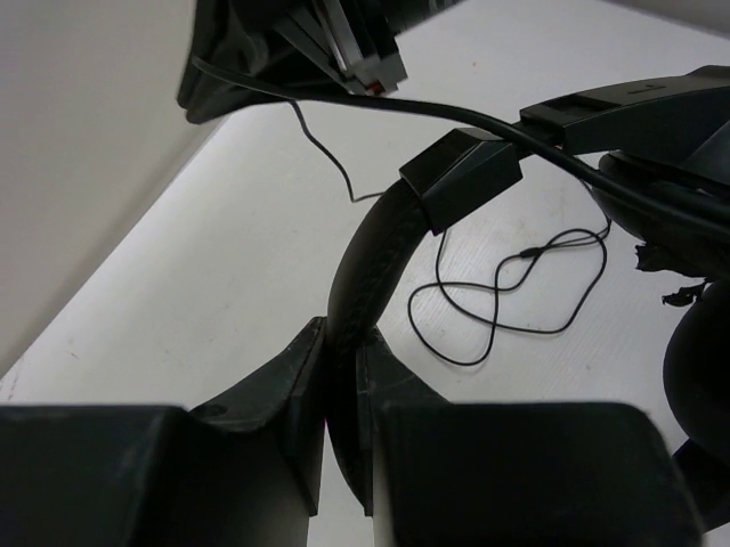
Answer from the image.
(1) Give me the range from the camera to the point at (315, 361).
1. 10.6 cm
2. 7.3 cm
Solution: 1.
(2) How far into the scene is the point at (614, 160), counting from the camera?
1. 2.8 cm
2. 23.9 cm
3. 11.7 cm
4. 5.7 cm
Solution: 3.
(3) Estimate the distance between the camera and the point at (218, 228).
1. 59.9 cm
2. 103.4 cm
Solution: 1.
